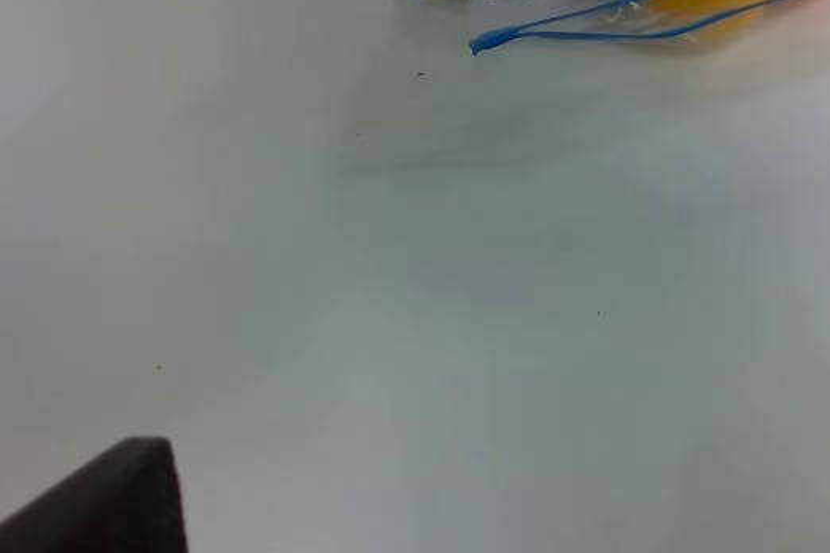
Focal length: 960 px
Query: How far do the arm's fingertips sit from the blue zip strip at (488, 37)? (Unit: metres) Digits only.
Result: 0.410
